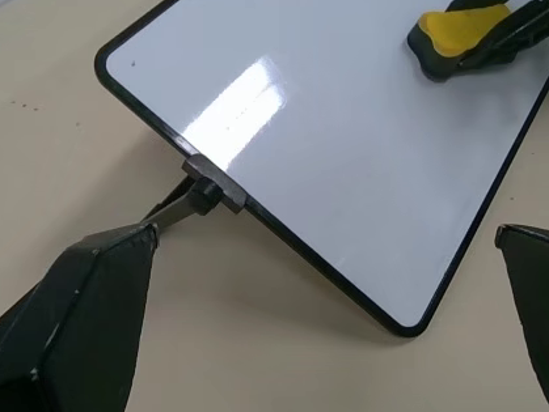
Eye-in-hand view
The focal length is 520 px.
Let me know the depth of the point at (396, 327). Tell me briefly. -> 23.7 cm or so.
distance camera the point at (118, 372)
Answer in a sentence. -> Its depth is about 8.0 cm.
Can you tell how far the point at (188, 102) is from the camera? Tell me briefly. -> Roughly 23.1 cm.
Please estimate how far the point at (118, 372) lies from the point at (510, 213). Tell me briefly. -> Estimated: 24.9 cm.
